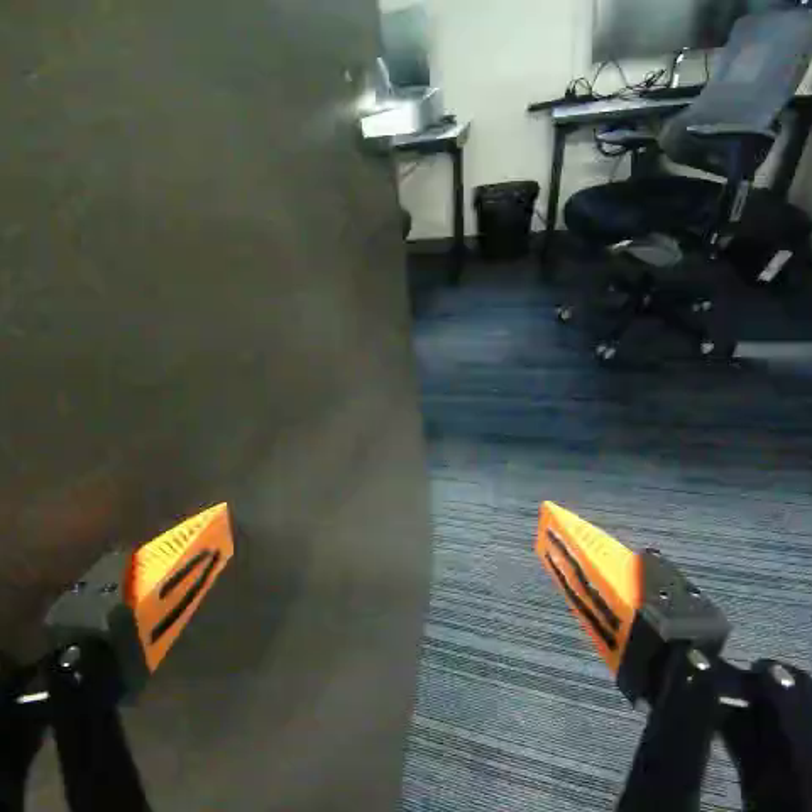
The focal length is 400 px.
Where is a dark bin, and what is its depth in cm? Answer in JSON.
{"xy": [503, 207], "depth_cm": 240.0}
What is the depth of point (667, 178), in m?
1.553
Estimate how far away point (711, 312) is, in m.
1.791
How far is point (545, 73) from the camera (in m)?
2.122
